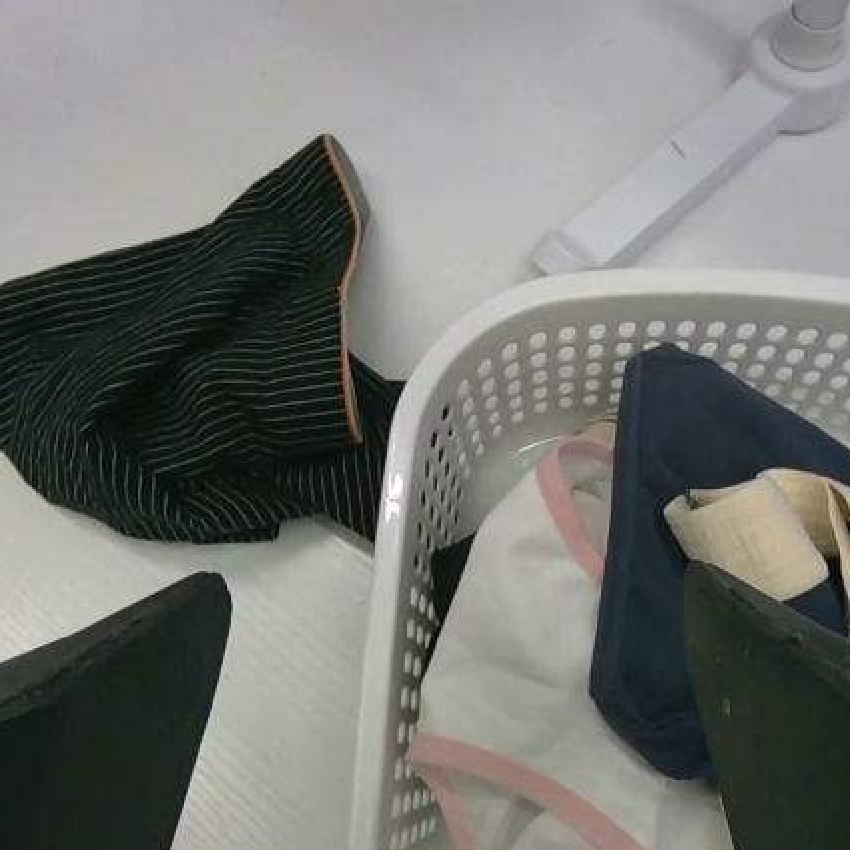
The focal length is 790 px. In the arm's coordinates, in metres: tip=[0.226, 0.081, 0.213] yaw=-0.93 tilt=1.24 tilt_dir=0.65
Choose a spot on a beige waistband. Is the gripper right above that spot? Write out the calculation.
Beige waistband: at (717, 499)
Spot straight below the gripper: (470, 662)
Error right in the picture ≈ 0.077 m
Error up in the picture ≈ 0.047 m
Picture right, in the arm's axes = (cos(yaw), sin(yaw)) = (cos(-0.93), sin(-0.93)) = (0.598, -0.802)
Picture up, in the arm's axes = (-sin(yaw), cos(yaw)) = (0.802, 0.598)
Move = error right × picture right + error up × picture up = 0.077 × (0.598, -0.802) + 0.047 × (0.802, 0.598) = (0.084, -0.034) m
New position = tip + move = (0.226, 0.081) + (0.084, -0.034) = (0.310, 0.047) m
Length of the move = √(0.084² + (-0.034)²) = 0.091 m
Lined up (within 0.02 m)? 0.091 ≥ 0.02, so no
